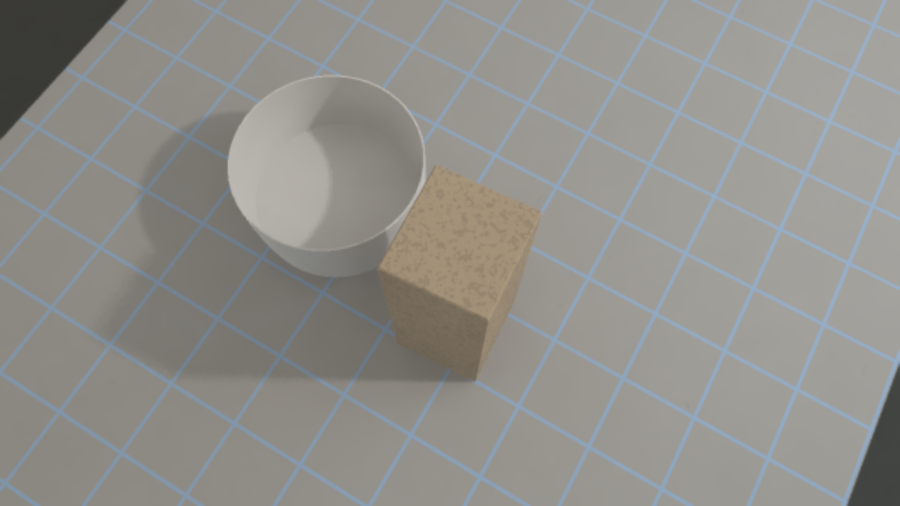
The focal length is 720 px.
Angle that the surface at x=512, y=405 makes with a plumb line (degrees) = 90°
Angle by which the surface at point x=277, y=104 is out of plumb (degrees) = 1°
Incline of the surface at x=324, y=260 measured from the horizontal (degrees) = 88°
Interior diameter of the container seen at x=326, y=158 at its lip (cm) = 12.0 cm
